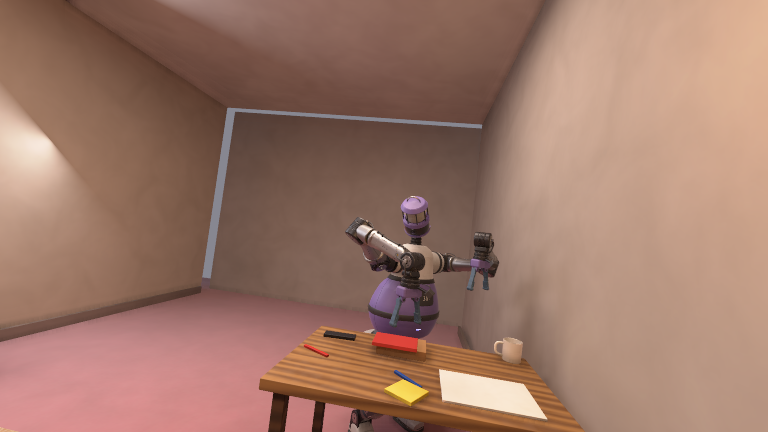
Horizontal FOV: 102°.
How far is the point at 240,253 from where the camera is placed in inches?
181.12

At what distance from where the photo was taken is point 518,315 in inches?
69.93

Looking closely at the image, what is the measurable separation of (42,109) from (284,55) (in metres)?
1.91

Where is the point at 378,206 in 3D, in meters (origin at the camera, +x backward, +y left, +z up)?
(-4.382, 0.077, 0.134)

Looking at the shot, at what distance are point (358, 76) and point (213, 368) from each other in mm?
2845

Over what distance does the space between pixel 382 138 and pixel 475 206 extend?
1.63 metres

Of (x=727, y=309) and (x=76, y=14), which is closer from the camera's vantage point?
(x=727, y=309)

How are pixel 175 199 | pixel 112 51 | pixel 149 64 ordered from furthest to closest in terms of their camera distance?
pixel 175 199 → pixel 149 64 → pixel 112 51

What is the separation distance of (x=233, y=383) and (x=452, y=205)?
317.4 centimetres

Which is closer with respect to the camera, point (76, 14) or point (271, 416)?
point (271, 416)

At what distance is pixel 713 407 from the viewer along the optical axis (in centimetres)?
59.2

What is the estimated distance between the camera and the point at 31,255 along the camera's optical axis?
96.16 inches

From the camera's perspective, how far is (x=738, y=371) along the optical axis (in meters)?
0.55

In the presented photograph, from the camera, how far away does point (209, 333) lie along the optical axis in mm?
2902

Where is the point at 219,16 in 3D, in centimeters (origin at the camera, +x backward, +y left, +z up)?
(-245.2, 129.6, 157.2)

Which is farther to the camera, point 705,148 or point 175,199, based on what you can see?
point 175,199

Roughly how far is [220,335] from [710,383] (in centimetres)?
323.1

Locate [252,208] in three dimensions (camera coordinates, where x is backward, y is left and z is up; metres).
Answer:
(-4.626, 1.955, 0.112)

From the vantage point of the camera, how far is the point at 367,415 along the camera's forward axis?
1.56 metres

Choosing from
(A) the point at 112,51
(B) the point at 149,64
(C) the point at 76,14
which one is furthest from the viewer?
(B) the point at 149,64

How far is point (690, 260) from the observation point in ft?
2.23

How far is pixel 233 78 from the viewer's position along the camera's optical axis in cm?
353.3

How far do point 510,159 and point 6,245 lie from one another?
379.2 centimetres
